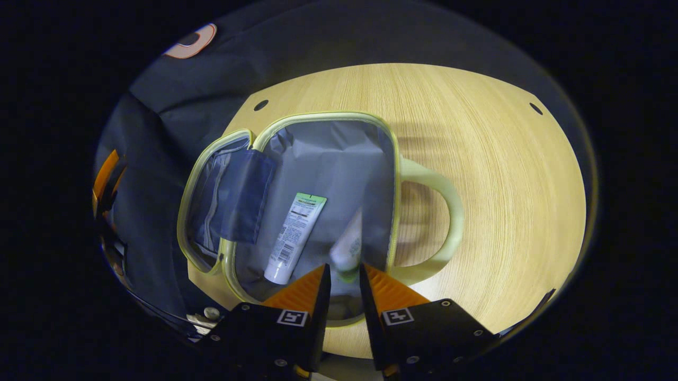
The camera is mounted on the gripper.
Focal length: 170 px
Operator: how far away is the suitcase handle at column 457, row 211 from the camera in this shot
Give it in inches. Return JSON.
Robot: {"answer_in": 5.2}
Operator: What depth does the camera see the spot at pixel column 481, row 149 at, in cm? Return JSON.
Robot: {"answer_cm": 20.1}
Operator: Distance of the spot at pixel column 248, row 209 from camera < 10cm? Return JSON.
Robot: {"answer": false}
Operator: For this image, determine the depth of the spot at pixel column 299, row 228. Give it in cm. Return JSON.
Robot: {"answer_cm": 21.7}
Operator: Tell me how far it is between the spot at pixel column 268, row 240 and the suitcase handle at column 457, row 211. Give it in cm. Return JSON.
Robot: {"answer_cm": 24.6}
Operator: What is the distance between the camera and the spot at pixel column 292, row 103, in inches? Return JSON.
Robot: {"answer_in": 14.1}
